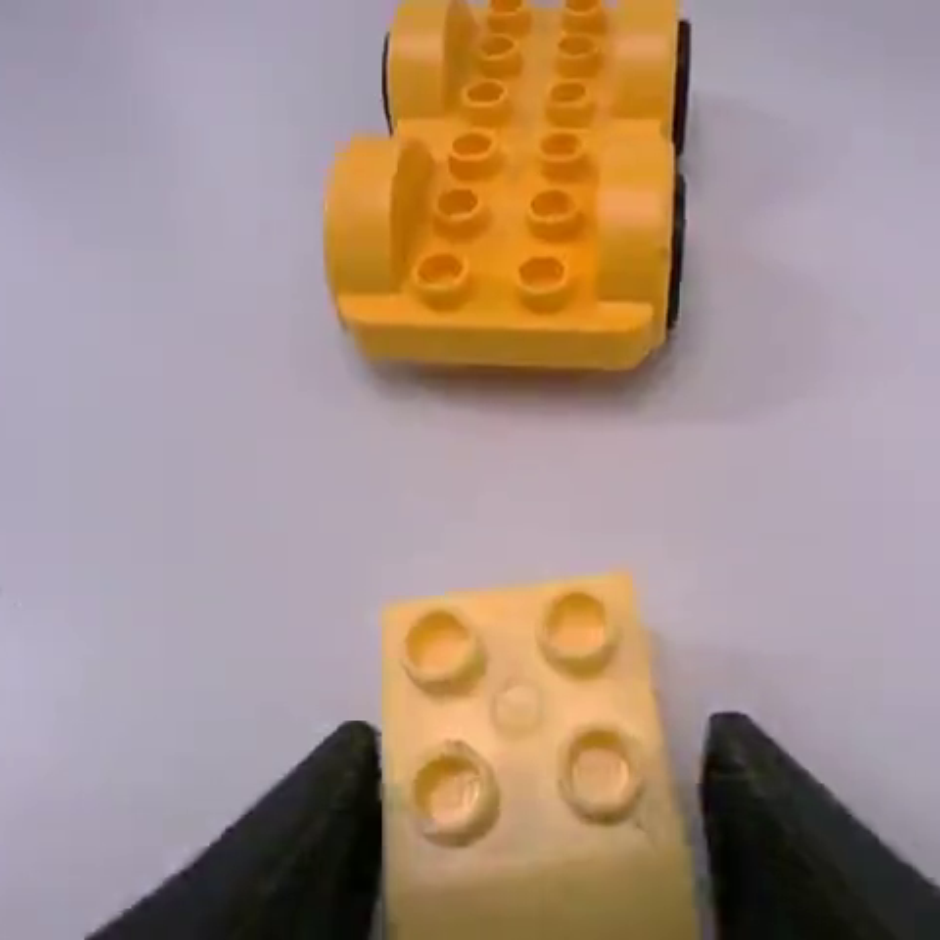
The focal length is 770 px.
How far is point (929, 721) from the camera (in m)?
0.104
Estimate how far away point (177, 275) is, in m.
0.162
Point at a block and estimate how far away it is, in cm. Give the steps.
Pixel: (535, 862)
Endpoints: (383, 762), (666, 756)
Span in pixels = √((666 − 383)² + (762 − 756)²) = 283 px
Physical span ≈ 3.1 cm
Distance = focal length × physical span ÷ span in pixels = 770 × 3.1 ÷ 283 = 8.4 cm
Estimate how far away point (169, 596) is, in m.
0.122
